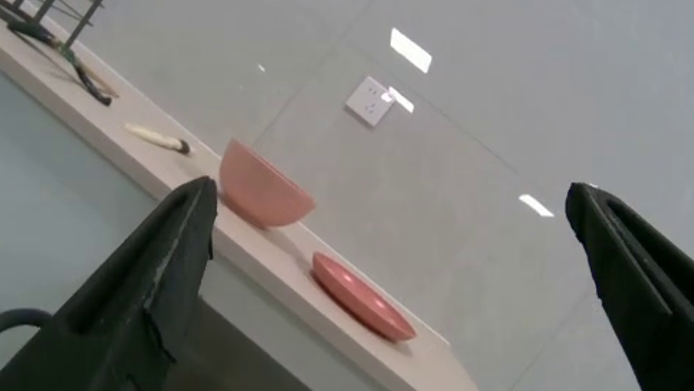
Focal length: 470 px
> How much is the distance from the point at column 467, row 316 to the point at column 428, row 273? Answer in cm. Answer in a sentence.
distance from the point at column 467, row 316 to the point at column 428, row 273 is roughly 12.5 centimetres
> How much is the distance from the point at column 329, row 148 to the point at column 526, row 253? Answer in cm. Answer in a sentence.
distance from the point at column 329, row 148 to the point at column 526, row 253 is roughly 49.0 centimetres
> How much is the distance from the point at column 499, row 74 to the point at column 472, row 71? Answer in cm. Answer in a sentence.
distance from the point at column 499, row 74 to the point at column 472, row 71 is roughly 6.0 centimetres
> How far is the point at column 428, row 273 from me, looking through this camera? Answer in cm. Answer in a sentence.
The scene depth at the point at column 428, row 273 is 102.1 centimetres.
